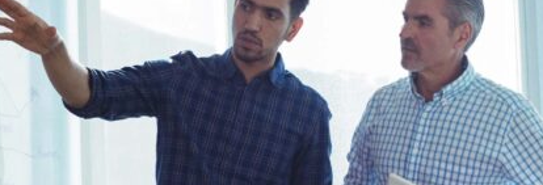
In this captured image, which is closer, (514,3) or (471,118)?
(471,118)

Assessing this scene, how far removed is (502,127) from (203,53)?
4.23 ft

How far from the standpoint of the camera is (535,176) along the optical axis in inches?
94.4

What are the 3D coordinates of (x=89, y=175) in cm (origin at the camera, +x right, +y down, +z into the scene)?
(-57, 26, 307)

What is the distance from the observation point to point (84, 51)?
315 centimetres

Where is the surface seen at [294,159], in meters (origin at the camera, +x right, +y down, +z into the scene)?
(0.06, 0.17, 2.51)

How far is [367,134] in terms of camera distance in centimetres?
266

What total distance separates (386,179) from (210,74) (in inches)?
21.0

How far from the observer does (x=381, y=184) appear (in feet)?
8.41

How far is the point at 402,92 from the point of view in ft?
8.67

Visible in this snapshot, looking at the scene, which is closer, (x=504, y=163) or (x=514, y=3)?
(x=504, y=163)

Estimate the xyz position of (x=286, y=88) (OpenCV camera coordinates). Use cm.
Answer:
(4, -1, 254)

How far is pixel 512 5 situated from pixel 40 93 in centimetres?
152

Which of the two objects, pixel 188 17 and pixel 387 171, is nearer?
pixel 387 171

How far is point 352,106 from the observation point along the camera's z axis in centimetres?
330

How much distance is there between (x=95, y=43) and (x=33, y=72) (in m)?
0.45

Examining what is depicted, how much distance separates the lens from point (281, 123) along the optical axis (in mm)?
2487

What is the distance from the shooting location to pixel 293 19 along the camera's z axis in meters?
2.59

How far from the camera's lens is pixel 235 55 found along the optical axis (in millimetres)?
2497

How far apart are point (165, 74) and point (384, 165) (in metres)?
0.62

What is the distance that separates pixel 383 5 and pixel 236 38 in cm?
90
